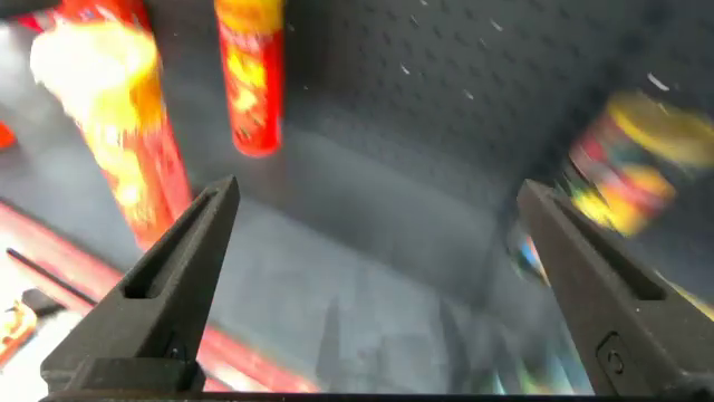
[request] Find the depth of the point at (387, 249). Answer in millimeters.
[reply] 438 mm
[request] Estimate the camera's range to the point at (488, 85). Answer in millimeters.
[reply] 401 mm
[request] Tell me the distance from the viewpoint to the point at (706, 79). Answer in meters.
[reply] 0.302 m
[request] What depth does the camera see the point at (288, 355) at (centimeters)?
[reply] 34.5 cm
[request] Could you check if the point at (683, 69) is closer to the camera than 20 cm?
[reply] no
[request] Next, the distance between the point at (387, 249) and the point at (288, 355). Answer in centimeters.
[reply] 16.4 cm
